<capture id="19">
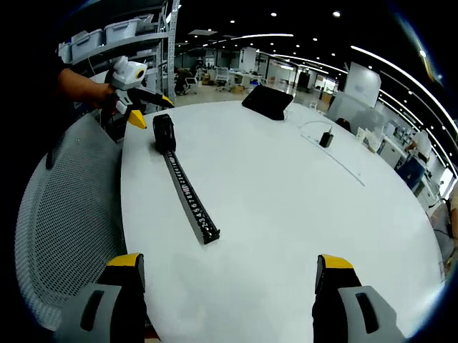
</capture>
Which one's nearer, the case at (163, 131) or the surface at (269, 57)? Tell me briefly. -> That's the case at (163, 131).
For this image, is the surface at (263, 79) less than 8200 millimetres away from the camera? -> Yes.
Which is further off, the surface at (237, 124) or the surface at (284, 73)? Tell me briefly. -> The surface at (284, 73) is further.
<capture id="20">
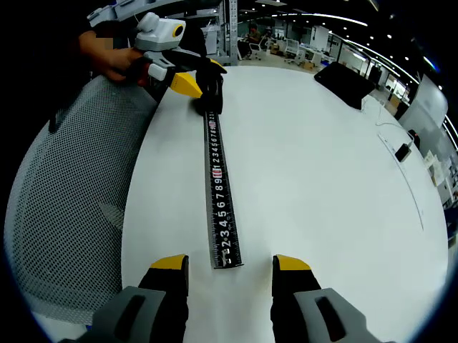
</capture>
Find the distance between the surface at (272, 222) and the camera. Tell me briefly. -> I'd estimate 151 millimetres.
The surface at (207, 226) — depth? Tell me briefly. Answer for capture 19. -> Around 203 millimetres.
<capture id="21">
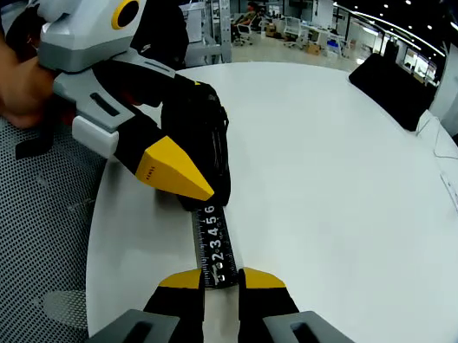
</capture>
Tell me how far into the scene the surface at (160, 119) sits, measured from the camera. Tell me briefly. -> Depth: 272 millimetres.
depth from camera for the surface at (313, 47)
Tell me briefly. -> 2963 millimetres, roughly.
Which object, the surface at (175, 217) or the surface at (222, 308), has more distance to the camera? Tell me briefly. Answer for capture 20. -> The surface at (175, 217) is the more distant one.
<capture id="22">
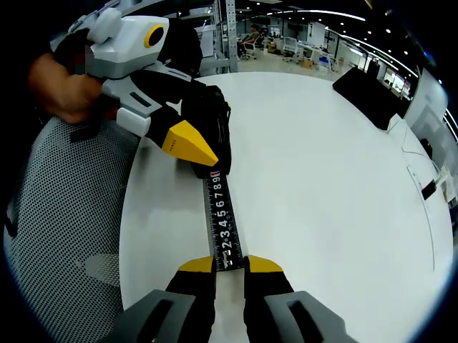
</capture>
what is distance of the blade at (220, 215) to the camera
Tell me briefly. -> About 125 millimetres.
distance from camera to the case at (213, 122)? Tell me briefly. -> I'd estimate 148 millimetres.
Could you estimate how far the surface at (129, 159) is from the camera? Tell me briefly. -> It's about 225 millimetres away.
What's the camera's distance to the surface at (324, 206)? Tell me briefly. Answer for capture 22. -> It's roughly 148 millimetres from the lens.
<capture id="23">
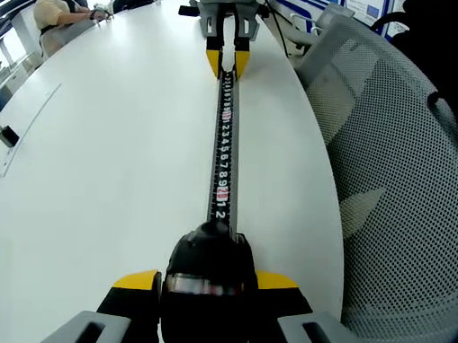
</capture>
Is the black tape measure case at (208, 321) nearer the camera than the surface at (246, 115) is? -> Yes.
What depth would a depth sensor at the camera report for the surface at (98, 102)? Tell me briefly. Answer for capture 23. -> 268 millimetres from the camera.
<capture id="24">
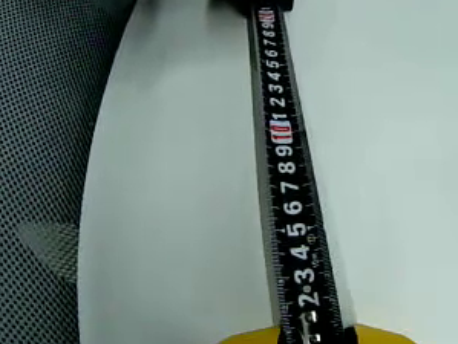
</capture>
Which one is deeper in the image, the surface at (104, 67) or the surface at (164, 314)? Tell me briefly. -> The surface at (104, 67), it's more distant.
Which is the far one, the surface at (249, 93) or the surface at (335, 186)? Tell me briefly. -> Probably the surface at (249, 93).
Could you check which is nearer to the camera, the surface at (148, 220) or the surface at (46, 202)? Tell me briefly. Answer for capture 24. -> It looks like the surface at (148, 220) is nearer.
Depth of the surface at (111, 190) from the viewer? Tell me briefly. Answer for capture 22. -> It's roughly 180 millimetres from the lens.
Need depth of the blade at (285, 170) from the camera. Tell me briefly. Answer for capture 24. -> 140 millimetres.
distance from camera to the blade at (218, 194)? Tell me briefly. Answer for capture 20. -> I'd estimate 157 millimetres.
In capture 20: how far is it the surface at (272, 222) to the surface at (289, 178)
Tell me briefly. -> About 62 millimetres, straight-line.
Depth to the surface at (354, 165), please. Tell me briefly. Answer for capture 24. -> Close to 149 millimetres.
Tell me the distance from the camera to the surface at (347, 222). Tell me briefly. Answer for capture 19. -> About 232 millimetres from the camera.
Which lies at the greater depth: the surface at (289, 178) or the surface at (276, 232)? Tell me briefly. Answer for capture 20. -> The surface at (289, 178) is farther.
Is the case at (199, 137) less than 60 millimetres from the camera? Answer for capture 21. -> No.
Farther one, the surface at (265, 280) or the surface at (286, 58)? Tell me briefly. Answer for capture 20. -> The surface at (286, 58) is deeper.
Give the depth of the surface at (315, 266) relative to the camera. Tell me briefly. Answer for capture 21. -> About 123 millimetres from the camera.
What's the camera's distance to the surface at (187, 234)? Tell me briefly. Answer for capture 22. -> Its depth is about 143 millimetres.
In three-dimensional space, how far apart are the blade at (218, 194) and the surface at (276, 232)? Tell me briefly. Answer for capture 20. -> Roughly 73 millimetres in a straight line.
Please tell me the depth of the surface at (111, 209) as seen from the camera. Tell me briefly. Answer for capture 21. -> Close to 162 millimetres.
